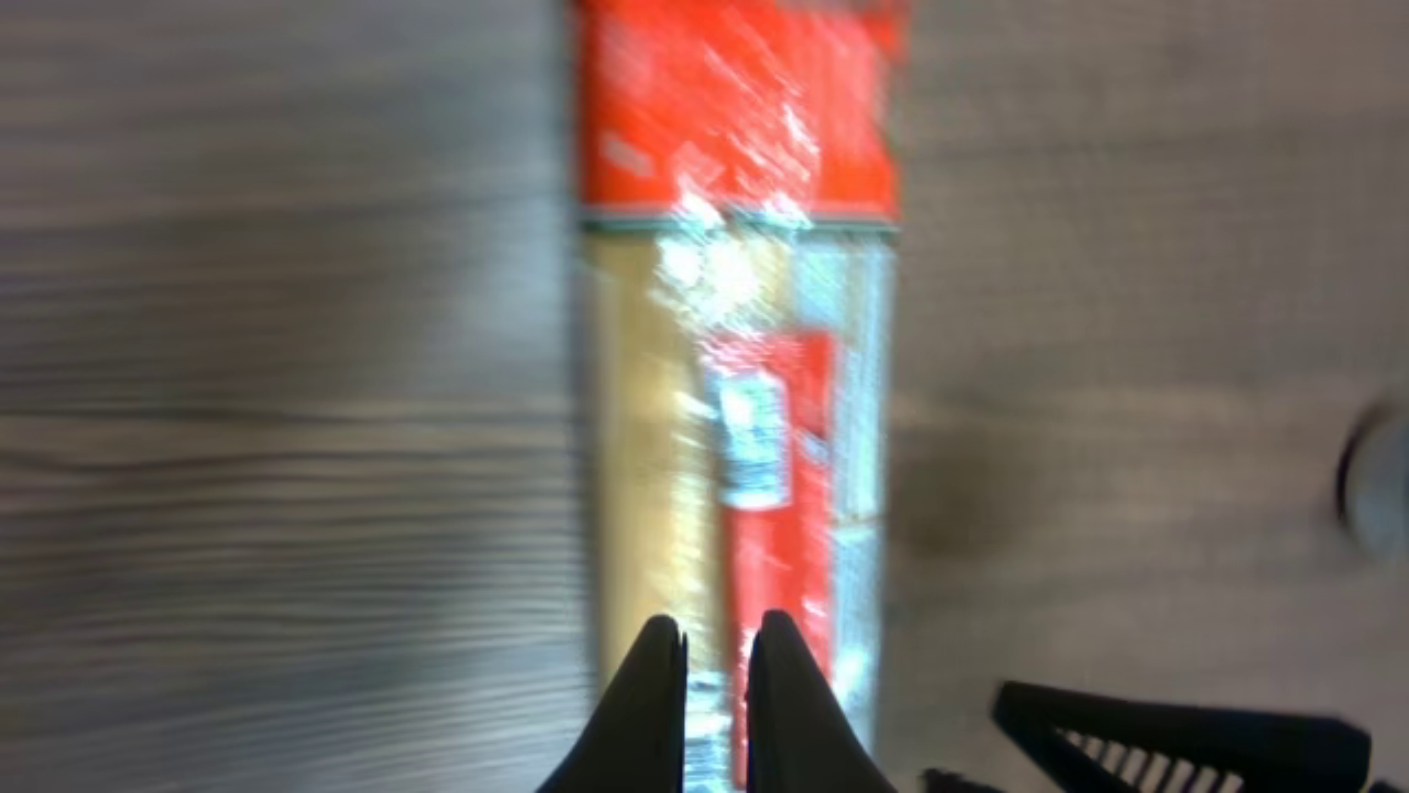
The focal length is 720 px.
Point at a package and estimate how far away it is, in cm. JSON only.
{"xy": [732, 91], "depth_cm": 16.4}
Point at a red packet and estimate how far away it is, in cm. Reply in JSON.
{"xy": [771, 366], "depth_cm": 17.4}
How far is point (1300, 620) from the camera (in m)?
0.32
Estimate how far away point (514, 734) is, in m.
0.21
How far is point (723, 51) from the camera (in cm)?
16.2
